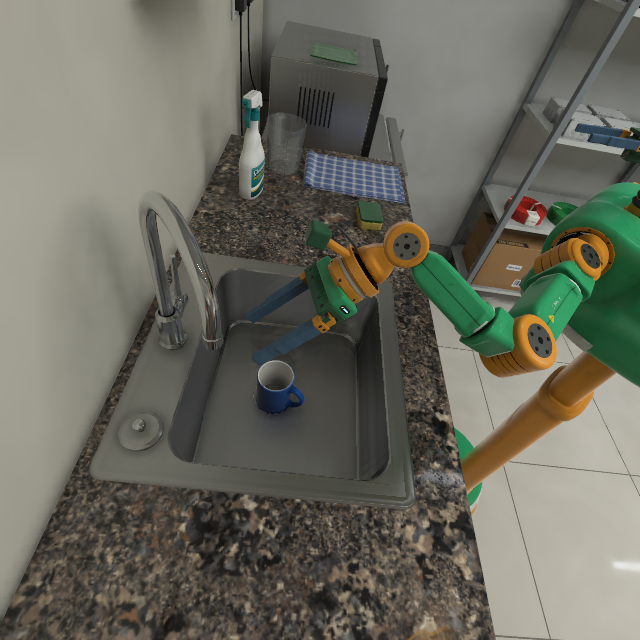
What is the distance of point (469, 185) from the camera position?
2.221m

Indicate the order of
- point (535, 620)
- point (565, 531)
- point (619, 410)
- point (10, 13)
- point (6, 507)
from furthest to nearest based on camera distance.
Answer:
point (619, 410)
point (565, 531)
point (535, 620)
point (6, 507)
point (10, 13)

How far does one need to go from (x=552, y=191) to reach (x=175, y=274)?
231.1 centimetres

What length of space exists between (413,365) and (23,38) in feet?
2.431

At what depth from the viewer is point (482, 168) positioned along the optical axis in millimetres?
2142

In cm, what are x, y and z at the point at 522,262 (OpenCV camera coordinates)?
(111.4, -31.6, 211.6)

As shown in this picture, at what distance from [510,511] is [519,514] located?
0.119 feet

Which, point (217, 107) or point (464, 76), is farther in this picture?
point (464, 76)

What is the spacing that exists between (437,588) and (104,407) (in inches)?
23.01

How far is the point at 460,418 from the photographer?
178.4cm

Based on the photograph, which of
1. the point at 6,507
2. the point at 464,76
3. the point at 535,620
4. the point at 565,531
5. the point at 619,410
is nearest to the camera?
the point at 6,507

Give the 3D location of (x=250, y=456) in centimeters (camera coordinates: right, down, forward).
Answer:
(-14.4, 28.2, 79.6)

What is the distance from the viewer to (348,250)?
0.465 metres

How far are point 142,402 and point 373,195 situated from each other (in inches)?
35.55

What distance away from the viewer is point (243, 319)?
102.6 cm

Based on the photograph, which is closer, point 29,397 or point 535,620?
point 29,397

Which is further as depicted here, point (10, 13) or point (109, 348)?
point (109, 348)

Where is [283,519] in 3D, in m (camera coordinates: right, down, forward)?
(-0.054, 0.297, 0.573)

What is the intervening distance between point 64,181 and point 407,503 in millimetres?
657

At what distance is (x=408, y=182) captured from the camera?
222.5cm

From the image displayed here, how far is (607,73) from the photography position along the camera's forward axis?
5.837 feet

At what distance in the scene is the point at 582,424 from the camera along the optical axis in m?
1.865

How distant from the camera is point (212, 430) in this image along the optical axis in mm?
820
